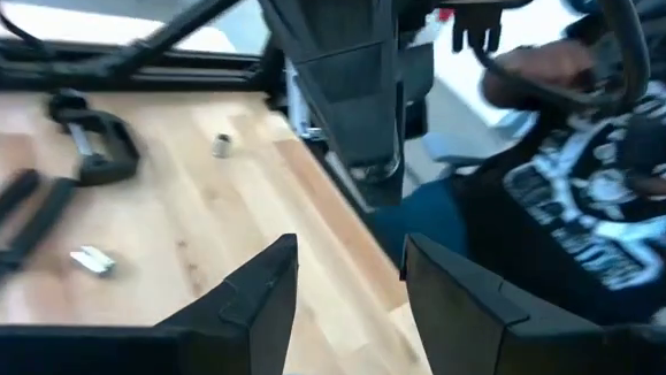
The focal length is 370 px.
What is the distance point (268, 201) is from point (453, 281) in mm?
377

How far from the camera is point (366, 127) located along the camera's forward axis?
0.350 feet

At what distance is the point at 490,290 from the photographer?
0.07 metres

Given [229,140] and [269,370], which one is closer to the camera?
[269,370]

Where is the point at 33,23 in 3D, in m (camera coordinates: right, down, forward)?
(-0.363, -0.199, 0.436)

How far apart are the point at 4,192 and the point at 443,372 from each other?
36.5 cm

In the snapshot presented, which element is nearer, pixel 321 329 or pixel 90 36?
pixel 321 329

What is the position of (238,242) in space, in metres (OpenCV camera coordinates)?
(-0.098, 0.056, 0.383)

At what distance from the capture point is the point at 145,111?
1.454ft

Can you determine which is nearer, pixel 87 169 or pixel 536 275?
pixel 87 169

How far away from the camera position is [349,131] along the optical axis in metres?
0.11

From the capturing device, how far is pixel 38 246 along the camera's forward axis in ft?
0.95

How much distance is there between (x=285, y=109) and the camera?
0.57 meters

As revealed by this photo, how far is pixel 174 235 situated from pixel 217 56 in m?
0.32

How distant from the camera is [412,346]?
397 mm

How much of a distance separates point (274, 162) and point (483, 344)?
440 millimetres

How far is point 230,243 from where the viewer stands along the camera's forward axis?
1.237 ft

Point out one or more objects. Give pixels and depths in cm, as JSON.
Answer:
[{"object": "black c-clamp", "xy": [98, 140], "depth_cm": 36.7}]
